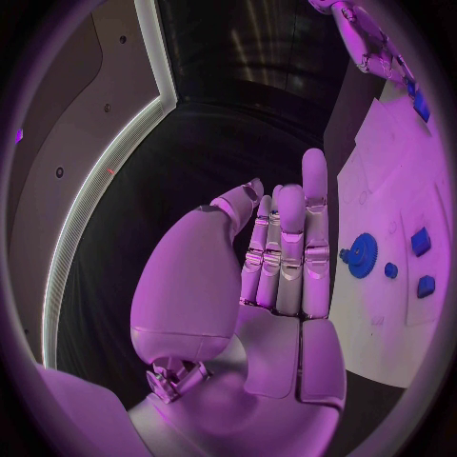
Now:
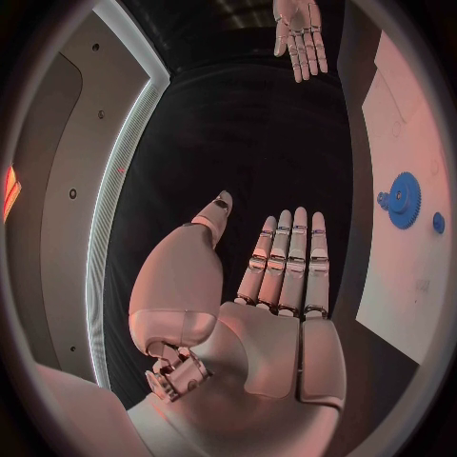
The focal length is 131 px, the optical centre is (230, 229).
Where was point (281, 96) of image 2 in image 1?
[271, 153]
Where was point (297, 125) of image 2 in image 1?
[280, 182]
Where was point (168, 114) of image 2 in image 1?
[168, 137]
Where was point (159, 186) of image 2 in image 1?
[144, 201]
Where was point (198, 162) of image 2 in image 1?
[186, 192]
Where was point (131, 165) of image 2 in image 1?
[121, 170]
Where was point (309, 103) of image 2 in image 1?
[294, 164]
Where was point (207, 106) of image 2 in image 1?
[204, 142]
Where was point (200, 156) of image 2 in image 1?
[188, 187]
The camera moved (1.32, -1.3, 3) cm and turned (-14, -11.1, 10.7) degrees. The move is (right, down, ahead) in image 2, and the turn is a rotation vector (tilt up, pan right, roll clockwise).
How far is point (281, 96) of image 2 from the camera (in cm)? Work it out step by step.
In image 1: (271, 153)
Lens distortion: too large to triangulate
Depth ≈ 52.3 cm
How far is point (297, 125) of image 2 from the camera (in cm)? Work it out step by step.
In image 1: (280, 182)
Lens distortion: too large to triangulate
Depth ≈ 48.7 cm
